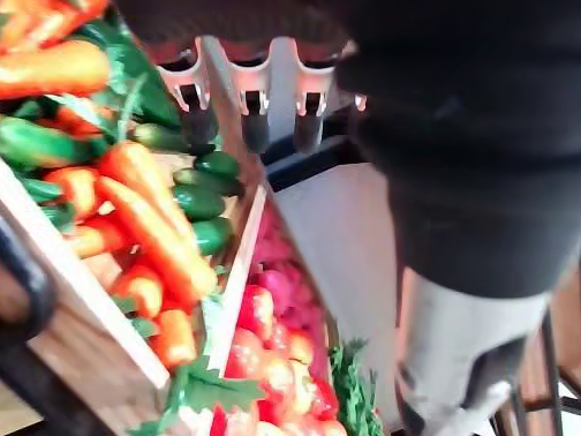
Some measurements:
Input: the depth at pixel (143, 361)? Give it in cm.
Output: approx. 21.9 cm
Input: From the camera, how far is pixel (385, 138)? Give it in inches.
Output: approx. 2.7 in
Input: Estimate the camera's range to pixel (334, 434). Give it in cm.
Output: approx. 48.0 cm
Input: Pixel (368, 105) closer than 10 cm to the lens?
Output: yes
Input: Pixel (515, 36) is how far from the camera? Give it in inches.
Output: approx. 1.8 in
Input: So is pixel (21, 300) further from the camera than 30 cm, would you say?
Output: no
